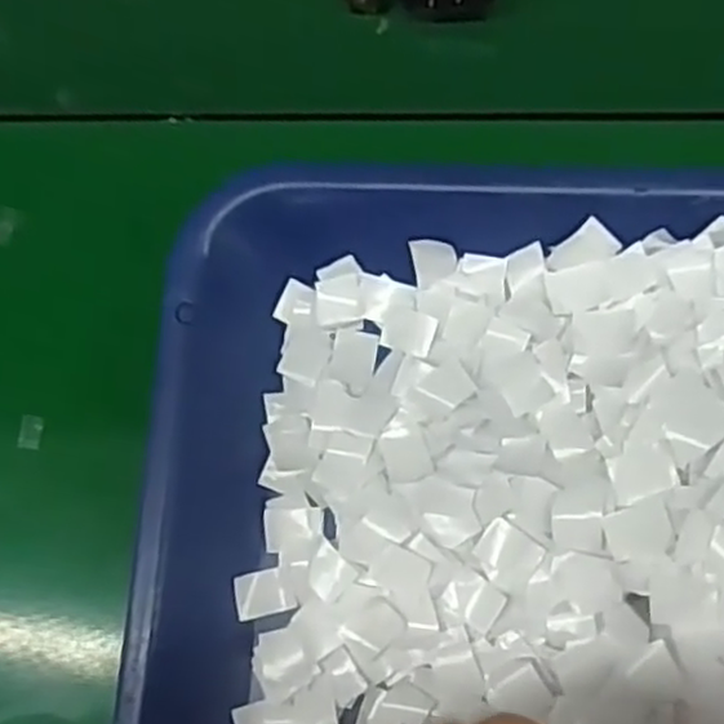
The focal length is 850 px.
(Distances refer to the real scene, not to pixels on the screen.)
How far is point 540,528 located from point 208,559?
0.357 feet

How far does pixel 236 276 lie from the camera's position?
0.303m

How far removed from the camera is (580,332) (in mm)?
271

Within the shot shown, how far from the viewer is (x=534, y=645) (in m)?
0.251

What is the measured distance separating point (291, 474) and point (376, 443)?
3.2 cm

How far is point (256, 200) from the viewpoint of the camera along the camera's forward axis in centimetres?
29.1

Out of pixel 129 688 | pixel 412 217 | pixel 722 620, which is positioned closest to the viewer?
pixel 722 620

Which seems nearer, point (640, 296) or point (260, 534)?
point (640, 296)

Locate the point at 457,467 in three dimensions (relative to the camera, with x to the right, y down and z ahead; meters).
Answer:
(0.031, 0.035, 0.279)

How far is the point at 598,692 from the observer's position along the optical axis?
0.239 meters

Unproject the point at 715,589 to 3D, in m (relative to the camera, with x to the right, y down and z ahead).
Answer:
(0.103, 0.066, 0.231)

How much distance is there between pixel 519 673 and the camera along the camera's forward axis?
0.251m

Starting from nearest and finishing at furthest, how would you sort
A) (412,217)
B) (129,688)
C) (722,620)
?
(722,620)
(129,688)
(412,217)

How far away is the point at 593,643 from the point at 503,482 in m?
0.059

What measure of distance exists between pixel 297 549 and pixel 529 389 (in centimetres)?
9.6

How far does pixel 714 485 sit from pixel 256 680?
164 millimetres

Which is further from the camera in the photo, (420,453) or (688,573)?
(420,453)

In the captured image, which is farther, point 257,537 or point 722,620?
point 257,537

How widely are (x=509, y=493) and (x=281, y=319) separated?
4.07 inches

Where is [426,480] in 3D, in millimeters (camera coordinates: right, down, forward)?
(21, 40, 282)

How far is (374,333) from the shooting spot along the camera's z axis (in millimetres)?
308

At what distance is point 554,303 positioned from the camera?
0.901ft

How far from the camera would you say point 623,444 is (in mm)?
254
